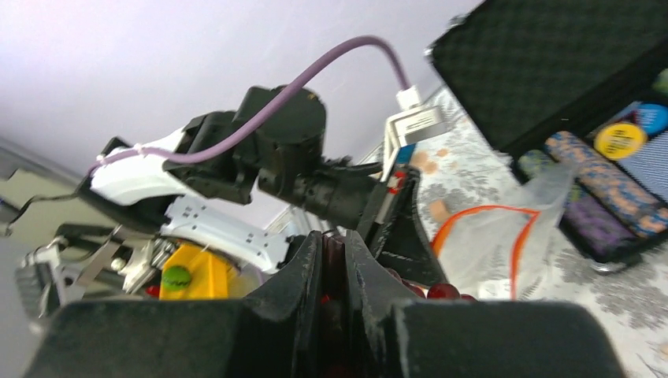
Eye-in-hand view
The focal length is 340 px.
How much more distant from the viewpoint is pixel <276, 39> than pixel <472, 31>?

21.9 centimetres

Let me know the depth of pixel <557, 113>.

50.5 centimetres

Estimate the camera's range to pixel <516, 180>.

50.7 centimetres

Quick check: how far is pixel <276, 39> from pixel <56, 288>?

64.5 centimetres

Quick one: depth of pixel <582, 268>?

42.0 centimetres

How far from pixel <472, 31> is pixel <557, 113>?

17.9 centimetres

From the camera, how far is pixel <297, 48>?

71.7 centimetres

